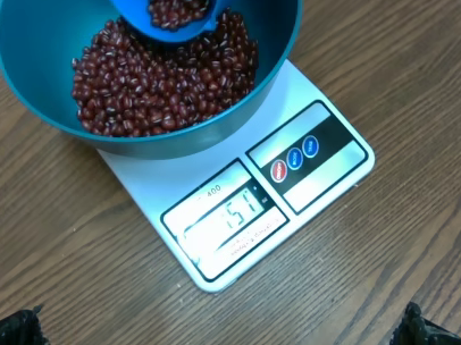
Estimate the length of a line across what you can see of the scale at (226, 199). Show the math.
Actual size: about 15.1 cm
Edge pixels: (154, 226), (325, 97)
Apparent size = sqrt((325 - 154)^2 + (226 - 97)^2) = 214 px
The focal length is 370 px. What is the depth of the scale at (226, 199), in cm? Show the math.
Distance from the camera = focal length * actual size / apparent size = 370 * 15.1 / 214 = 26.1 cm
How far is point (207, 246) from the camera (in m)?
0.240
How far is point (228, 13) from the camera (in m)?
0.256
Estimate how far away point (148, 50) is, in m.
0.248
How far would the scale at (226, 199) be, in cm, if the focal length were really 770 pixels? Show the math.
Distance from the camera = focal length * actual size / apparent size = 770 * 15.1 / 214 = 54.3 cm
